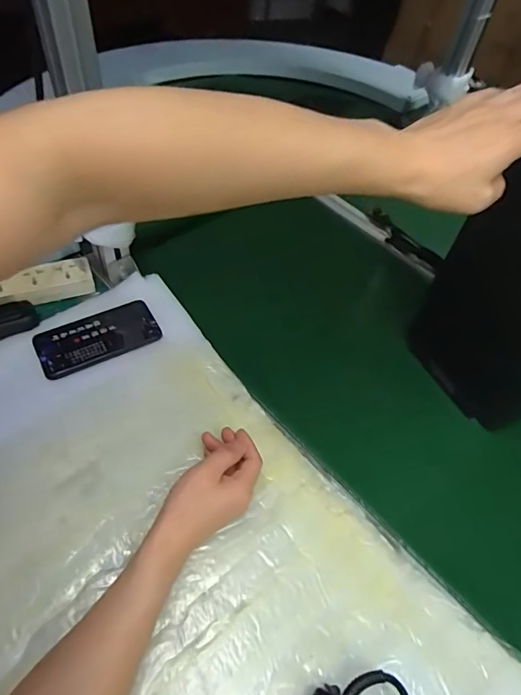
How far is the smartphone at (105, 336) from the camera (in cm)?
62.1
